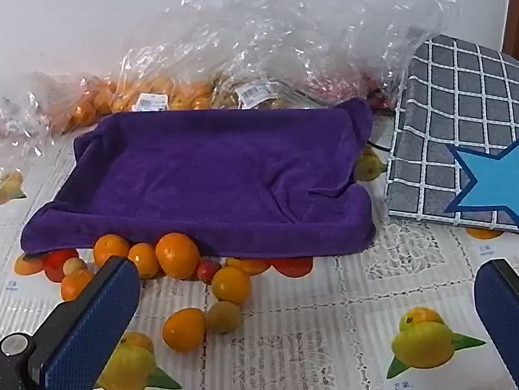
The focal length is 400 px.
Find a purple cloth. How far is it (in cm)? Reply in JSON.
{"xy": [251, 183], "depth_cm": 45.2}
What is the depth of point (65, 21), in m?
0.587
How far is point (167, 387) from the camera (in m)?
0.258
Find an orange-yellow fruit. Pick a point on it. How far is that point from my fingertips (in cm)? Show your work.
Where the fingertips would meet: pixel (310, 256), depth: about 12.9 cm
Orange-yellow fruit: pixel (175, 250), depth: about 33.4 cm
Ahead = object depth - fingertip depth = 33.4 - 12.9 = 20.5 cm
Right of the fingertips: about -11.8 cm
Down from the fingertips: about 5.6 cm
Straight-line distance = sqrt(ahead^2 + right^2 + down^2) = sqrt(20.5^2 + (-11.8)^2 + 5.6^2) = 24.3 cm
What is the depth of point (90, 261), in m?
0.360
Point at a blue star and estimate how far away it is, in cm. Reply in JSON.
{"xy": [506, 180], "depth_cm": 41.2}
